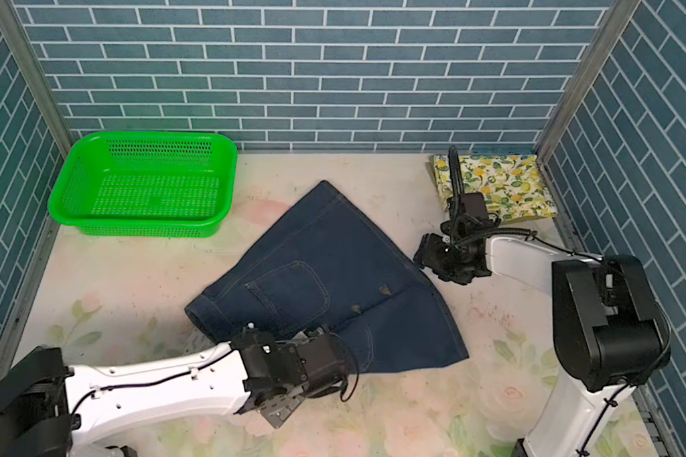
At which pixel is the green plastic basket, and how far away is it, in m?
(107, 184), 1.181 m
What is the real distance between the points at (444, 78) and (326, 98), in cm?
26.9
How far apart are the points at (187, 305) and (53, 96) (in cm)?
58.4
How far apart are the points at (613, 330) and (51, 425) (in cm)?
55.0
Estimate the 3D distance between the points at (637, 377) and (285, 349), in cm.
38.8
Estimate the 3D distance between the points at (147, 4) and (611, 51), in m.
0.95
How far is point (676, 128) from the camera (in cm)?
84.8
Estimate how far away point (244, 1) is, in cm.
97.1
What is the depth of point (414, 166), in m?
1.23
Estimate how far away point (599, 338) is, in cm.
51.2
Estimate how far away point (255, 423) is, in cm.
83.4
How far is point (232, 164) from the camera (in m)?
1.10
